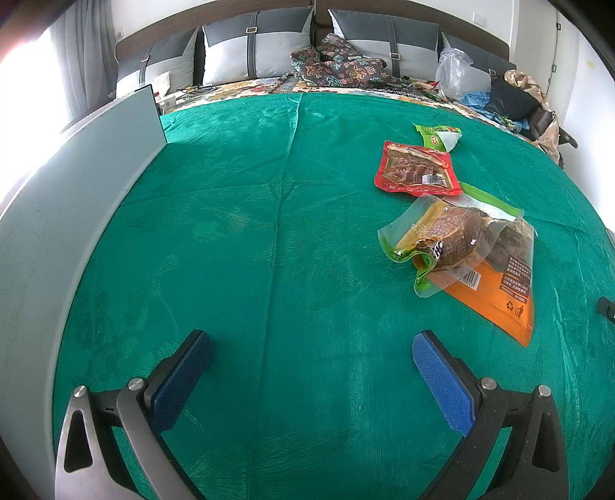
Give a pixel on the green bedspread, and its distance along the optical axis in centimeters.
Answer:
[268, 230], 15.4 centimeters

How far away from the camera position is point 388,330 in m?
0.113

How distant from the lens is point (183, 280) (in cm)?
13.2

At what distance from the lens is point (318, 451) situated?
0.080 metres

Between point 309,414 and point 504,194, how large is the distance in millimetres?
283

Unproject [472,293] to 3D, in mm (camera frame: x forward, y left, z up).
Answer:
(122, -102, -19)

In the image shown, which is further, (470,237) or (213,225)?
(213,225)

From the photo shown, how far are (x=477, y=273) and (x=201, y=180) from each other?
239 mm

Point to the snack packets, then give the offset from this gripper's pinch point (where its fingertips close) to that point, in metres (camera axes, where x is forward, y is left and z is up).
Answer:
(461, 246), offset (-0.014, -0.088, 0.045)

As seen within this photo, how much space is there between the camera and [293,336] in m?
0.113

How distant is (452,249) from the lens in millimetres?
117

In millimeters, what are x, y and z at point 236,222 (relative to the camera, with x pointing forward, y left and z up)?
(160, 51, 29)

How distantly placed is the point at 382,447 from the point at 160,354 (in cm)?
12.2

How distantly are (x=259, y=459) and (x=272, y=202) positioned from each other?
0.164 m

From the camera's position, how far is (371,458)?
7.6cm

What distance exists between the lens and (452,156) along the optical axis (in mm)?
230

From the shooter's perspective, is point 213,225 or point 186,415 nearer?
point 186,415

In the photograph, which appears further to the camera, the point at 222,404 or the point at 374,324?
the point at 374,324

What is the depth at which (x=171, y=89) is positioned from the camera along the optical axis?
0.794m
